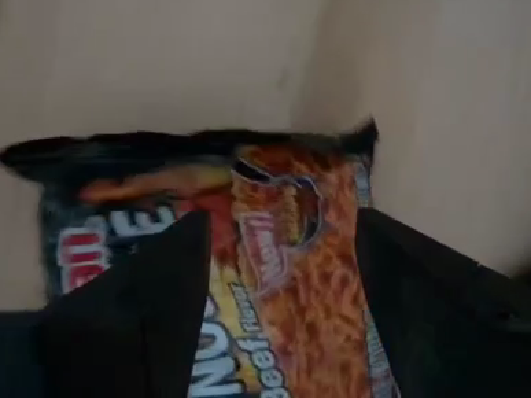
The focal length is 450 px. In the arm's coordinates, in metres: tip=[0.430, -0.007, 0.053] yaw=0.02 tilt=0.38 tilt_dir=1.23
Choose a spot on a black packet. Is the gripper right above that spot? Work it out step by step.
Black packet: at (281, 198)
Going straight down, the gripper lands at: (270, 217)
Gap right in the picture: about 0.003 m
Gap up in the picture: about 0.006 m
Picture right, in the arm's axes = (cos(yaw), sin(yaw)) = (cos(0.02), sin(0.02)) = (1.000, 0.020)
Picture up, in the arm's axes = (-sin(yaw), cos(yaw)) = (-0.020, 1.000)
Move = gap right * picture right + gap up * picture up = 0.003 * (1.000, 0.020) + 0.006 * (-0.020, 1.000) = (0.003, 0.006) m
Goal = tip + move = (0.430, -0.007) + (0.003, 0.006) = (0.433, -0.001) m
Distance to move = sqrt(0.003^2 + 0.006^2) = 0.007 m
Lined up (within 0.02 m)? 0.007 < 0.02, so yes
